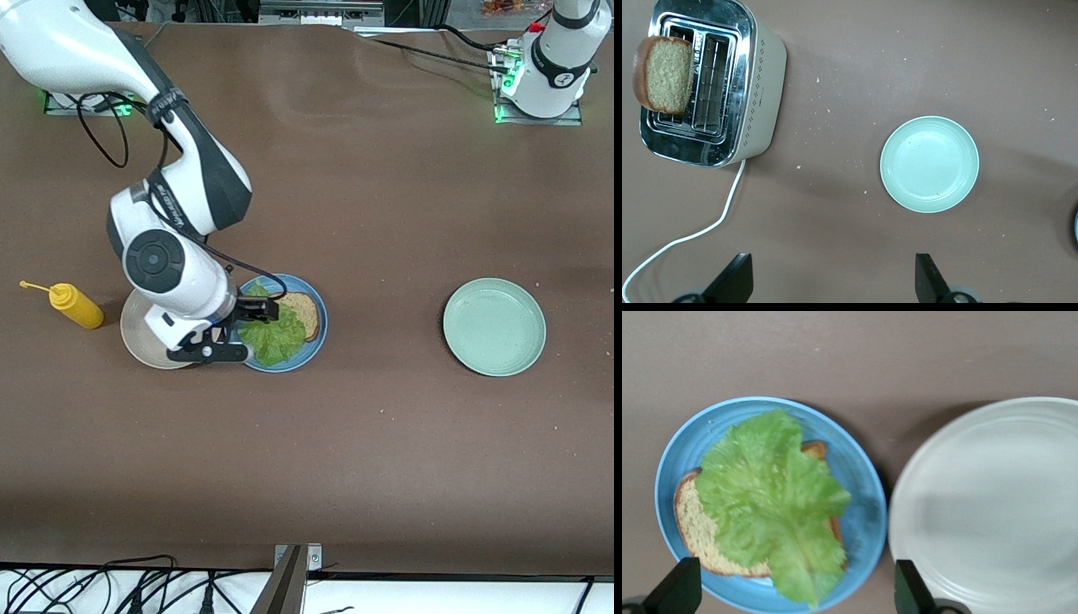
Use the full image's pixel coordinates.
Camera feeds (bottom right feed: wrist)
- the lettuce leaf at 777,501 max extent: 6.1 inches
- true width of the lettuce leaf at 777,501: 4.1 inches
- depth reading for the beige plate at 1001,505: 10.3 inches
